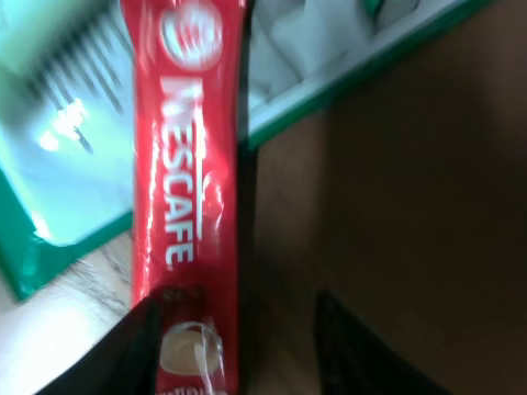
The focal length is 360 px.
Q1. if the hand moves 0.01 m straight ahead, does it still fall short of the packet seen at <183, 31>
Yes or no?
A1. yes

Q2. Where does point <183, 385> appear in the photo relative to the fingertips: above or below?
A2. below

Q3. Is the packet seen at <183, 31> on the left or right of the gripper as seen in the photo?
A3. left

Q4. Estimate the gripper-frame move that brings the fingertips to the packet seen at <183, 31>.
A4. left 0.011 m; up 0.072 m; forward 0.023 m

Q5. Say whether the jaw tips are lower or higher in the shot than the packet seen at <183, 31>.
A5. lower

